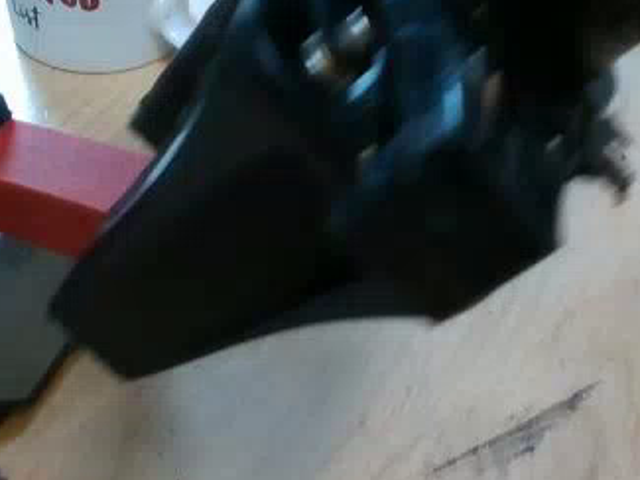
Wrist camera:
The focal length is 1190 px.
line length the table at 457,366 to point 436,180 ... 0.280 m.
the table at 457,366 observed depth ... 0.405 m.
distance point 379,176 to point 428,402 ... 0.267 m.
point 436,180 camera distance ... 0.131 m.
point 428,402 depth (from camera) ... 0.393 m.
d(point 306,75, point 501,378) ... 0.238 m.
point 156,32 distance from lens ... 0.520 m.
